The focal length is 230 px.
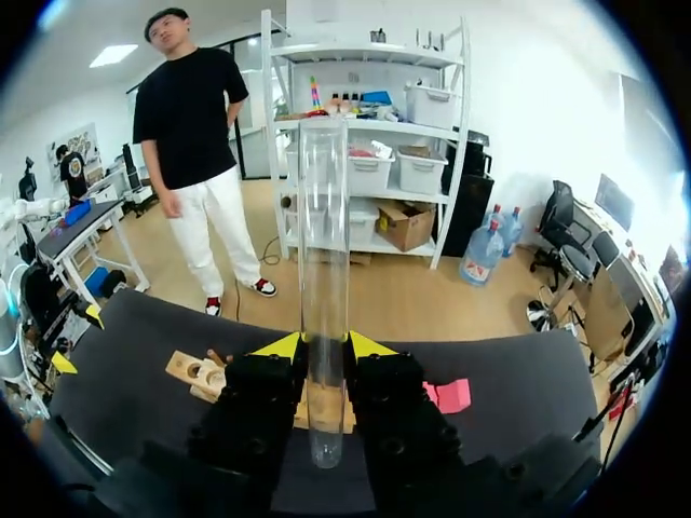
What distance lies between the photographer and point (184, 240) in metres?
0.975

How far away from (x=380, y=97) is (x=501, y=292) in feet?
5.414

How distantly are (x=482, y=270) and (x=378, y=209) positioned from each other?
85.7cm

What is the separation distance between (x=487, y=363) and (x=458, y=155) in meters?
1.208

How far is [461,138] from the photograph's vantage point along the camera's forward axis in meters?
1.035

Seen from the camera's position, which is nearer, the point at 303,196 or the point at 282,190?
the point at 303,196

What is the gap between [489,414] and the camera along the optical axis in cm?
21.4

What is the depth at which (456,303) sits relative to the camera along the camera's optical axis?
4.363 ft

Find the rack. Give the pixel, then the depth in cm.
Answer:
(197, 372), 21.7 cm

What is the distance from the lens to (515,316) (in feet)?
3.856

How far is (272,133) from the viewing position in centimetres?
118.9

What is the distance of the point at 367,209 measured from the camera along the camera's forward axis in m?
1.516

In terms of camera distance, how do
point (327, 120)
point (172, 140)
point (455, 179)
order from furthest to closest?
point (455, 179), point (172, 140), point (327, 120)

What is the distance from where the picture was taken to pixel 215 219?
1.054 meters

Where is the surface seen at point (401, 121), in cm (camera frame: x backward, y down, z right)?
(-112.2, -75.6, 39.8)

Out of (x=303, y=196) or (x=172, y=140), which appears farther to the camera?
(x=172, y=140)

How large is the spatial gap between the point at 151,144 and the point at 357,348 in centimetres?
106.9

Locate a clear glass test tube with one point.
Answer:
[322,260]

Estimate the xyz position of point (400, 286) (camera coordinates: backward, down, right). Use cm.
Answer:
(-148.4, 23.4, 45.7)
